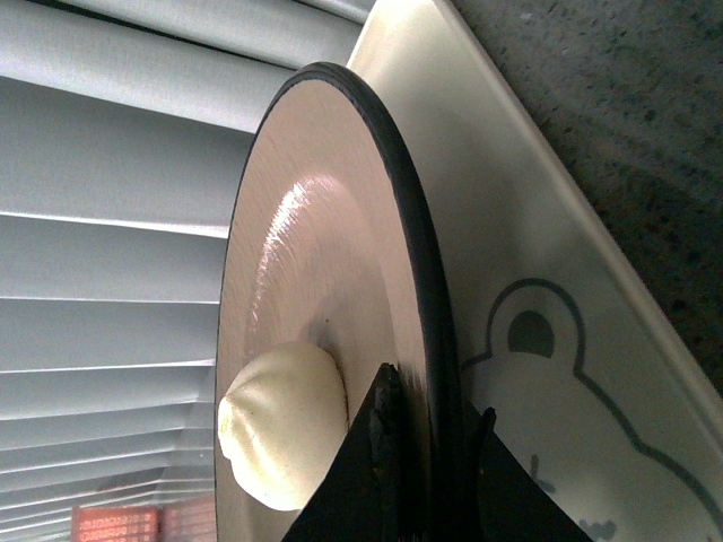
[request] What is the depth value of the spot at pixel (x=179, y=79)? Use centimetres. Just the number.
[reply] 24.0
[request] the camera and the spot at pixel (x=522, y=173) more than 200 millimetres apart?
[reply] no
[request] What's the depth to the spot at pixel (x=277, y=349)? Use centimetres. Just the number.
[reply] 16.6
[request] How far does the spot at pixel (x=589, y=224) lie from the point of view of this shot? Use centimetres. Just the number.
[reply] 10.2
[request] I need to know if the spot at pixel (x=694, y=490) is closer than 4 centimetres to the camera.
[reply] no
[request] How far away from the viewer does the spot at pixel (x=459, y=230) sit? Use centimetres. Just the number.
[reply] 15.5
